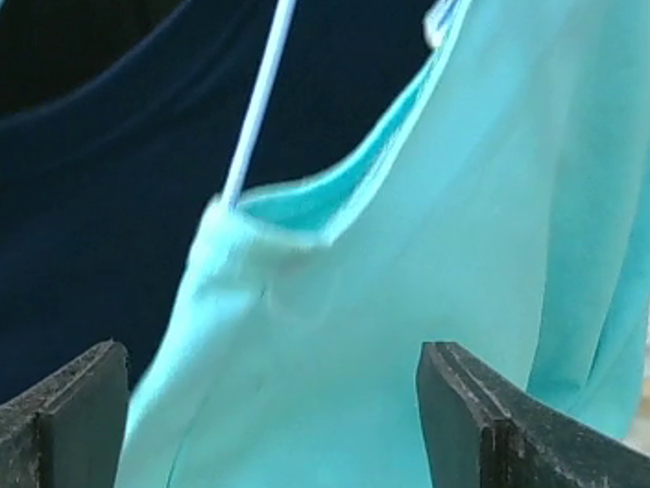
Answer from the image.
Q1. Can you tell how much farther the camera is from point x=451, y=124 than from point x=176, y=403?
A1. 4.2 cm

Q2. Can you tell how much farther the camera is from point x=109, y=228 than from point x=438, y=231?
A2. 5.2 cm

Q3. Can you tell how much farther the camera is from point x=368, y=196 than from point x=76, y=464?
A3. 7.3 cm

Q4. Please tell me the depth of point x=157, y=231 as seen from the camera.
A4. 28.6 cm

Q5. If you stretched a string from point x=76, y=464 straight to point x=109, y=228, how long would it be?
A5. 17.0 cm

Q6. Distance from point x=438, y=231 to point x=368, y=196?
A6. 4.2 cm

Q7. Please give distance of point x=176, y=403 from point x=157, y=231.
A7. 12.9 cm

